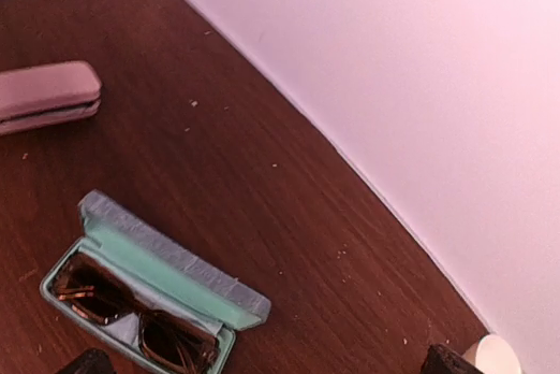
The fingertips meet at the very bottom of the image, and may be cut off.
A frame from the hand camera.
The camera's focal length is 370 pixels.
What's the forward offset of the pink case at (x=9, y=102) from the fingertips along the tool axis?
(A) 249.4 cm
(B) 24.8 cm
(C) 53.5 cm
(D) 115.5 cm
B
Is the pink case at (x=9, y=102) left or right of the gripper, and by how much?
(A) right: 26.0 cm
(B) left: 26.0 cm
B
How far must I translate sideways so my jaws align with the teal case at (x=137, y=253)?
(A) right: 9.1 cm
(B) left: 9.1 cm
B
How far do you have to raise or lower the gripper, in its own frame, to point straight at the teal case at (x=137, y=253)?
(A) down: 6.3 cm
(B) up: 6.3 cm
A
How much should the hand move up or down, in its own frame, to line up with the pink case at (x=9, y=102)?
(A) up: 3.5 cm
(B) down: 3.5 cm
A
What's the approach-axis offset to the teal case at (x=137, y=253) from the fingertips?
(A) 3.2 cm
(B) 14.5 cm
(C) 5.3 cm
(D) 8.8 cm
B
